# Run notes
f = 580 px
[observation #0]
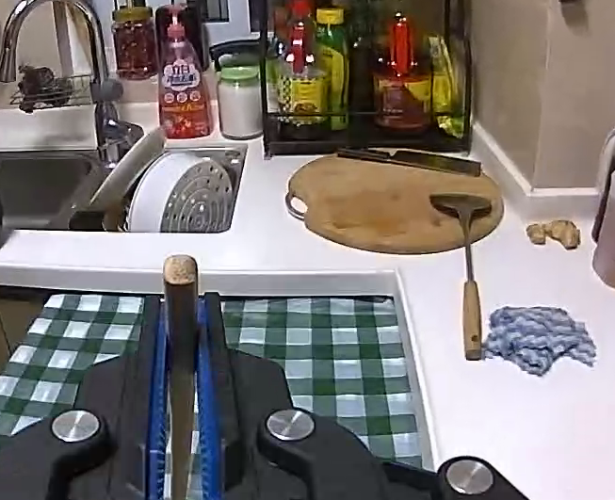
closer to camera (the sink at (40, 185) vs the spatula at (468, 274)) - The spatula
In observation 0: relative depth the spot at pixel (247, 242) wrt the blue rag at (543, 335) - 23cm
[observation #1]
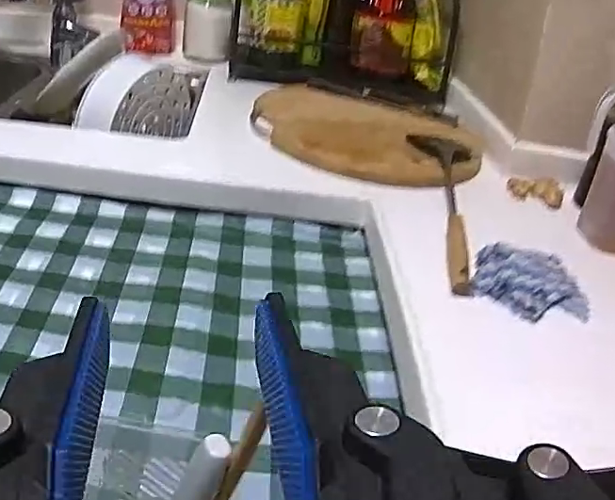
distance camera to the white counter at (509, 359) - 47cm
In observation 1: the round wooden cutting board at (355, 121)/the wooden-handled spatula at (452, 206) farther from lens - The round wooden cutting board
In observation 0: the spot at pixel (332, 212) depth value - 87cm
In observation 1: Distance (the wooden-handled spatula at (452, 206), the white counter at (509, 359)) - 23cm
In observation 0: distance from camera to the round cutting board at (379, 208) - 88cm
